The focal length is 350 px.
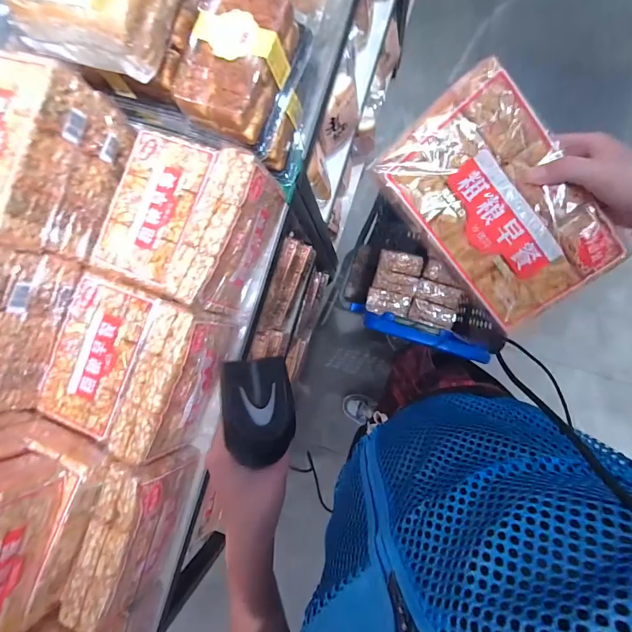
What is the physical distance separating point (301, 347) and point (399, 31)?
3.821 ft

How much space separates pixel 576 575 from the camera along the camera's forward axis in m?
0.172

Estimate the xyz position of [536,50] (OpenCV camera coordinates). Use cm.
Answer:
(92.7, -111.8, 146.9)

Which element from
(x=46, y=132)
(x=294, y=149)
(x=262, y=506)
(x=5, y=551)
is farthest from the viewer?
(x=294, y=149)

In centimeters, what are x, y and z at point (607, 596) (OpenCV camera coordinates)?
(12.9, 12.4, 15.4)

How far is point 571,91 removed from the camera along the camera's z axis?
1497 mm

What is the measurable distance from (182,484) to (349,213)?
1.016 metres

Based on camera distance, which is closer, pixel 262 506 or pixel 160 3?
pixel 262 506

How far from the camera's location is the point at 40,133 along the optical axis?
0.435 metres

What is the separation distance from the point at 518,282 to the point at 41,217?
598 millimetres

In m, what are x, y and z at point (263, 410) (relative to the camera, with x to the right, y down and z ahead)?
(-0.049, 0.089, 0.328)

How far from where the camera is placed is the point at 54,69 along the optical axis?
1.428 feet

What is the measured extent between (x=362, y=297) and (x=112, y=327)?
2.432 feet

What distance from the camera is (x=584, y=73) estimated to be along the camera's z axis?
1459 mm

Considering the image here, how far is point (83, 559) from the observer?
48.7 centimetres

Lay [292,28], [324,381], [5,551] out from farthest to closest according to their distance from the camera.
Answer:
[324,381], [292,28], [5,551]

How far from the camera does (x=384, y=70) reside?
120.1 centimetres

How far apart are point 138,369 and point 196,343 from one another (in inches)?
3.51

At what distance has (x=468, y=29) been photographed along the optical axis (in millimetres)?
1549

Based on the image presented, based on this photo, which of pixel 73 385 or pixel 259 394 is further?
pixel 73 385

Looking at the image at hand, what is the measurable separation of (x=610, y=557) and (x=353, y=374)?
1223 mm

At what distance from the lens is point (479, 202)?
33.3cm

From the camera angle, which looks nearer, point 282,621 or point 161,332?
point 282,621
